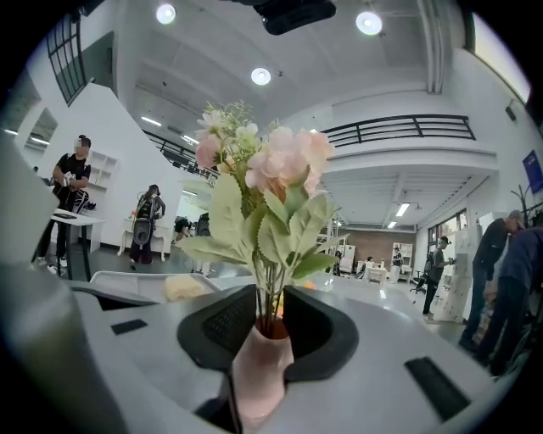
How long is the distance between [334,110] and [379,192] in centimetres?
258.7

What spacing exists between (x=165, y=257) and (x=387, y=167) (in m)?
4.867

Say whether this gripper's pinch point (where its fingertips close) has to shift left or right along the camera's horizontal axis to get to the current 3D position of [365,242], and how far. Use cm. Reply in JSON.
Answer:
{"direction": "right", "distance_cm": 445.2}

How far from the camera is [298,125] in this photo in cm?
355.7

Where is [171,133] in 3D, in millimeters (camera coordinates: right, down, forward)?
(-5687, -4991, 5399)

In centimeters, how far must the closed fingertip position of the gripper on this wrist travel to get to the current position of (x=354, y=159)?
255.9

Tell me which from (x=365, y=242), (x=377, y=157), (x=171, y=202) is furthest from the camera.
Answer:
(x=365, y=242)

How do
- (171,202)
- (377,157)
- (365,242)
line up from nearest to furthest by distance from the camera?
(377,157), (171,202), (365,242)

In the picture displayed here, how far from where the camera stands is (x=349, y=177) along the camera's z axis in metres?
2.257

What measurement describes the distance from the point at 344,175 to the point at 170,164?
4.019 meters

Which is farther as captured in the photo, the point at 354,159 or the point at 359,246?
the point at 359,246

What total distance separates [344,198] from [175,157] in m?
5.988

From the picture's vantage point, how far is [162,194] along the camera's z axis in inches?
98.31

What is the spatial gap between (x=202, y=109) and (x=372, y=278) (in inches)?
349.14

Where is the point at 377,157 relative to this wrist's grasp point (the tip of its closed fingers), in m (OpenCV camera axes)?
(1.744, -1.094, 1.515)

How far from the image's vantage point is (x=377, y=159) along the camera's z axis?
63.79 inches

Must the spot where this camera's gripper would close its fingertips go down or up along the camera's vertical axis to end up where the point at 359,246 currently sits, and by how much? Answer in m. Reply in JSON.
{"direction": "down", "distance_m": 1.173}

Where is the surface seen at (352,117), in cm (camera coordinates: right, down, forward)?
(208.9, -267.5, 246.2)

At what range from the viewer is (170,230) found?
8.451ft

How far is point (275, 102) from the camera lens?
3.735 metres

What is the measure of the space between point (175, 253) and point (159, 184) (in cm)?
194.3

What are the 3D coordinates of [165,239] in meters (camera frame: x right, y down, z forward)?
(-2.408, 0.425, 2.438)

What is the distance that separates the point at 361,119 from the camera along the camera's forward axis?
232.0 centimetres

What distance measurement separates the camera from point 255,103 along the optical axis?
3.885m

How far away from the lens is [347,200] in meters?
3.694

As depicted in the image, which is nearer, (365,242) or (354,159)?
(354,159)
